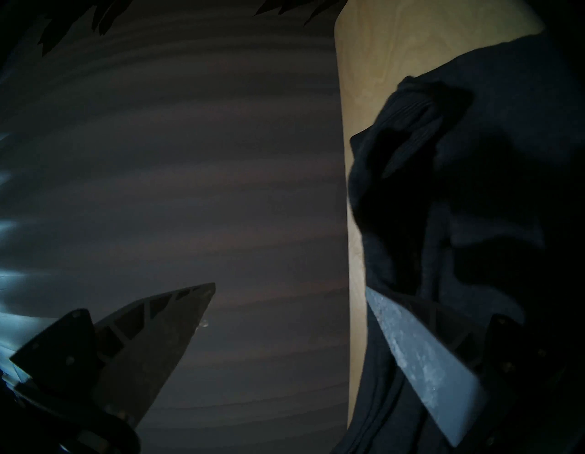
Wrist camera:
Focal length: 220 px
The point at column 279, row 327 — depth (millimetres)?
873 mm
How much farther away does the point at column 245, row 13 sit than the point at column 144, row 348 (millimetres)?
610 mm
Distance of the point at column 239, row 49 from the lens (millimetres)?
688 mm
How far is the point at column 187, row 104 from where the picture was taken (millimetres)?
686 mm
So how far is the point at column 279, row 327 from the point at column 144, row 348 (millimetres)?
894 mm
